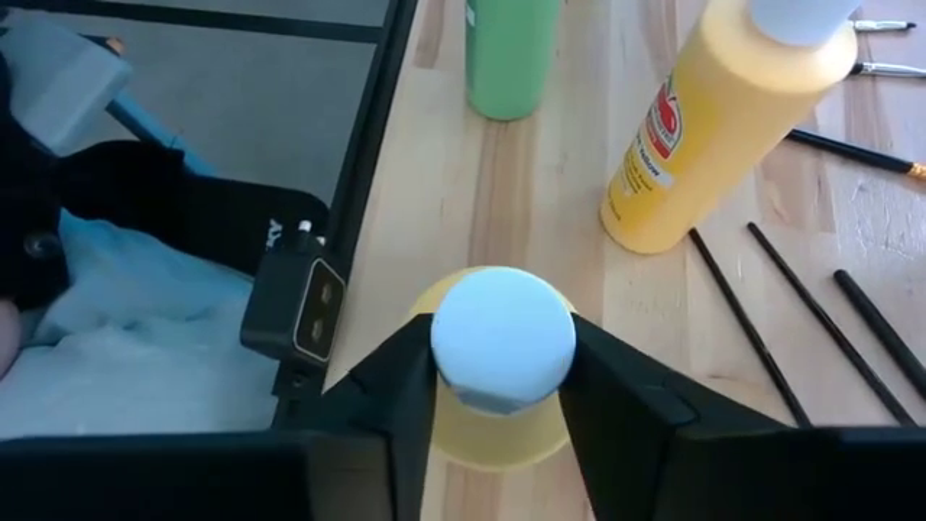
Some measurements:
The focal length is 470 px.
the yellow bottle at (770, 49) or the white cap at (502, 327) nearer camera: The white cap.
grip width for the white cap at (502, 327): 27 mm.
direct distance the white cap at (502, 327)–the yellow bottle at (770, 49): 128 mm.
